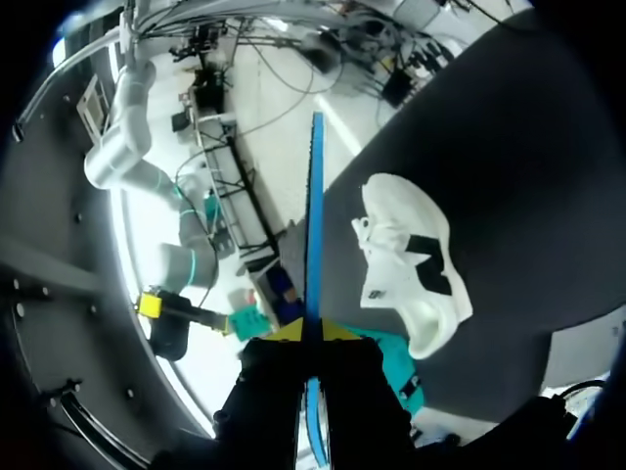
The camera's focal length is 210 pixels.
the spot at (229, 193) vs the spot at (426, 133) nearer: the spot at (426, 133)
range to the spot at (390, 253): 27 centimeters
farther from camera (the spot at (420, 297) vs the spot at (370, 125)): the spot at (370, 125)
additional distance the spot at (181, 364) beyond the spot at (432, 266): 202 centimeters
the spot at (390, 253) → the spot at (420, 297) length: 7 centimeters
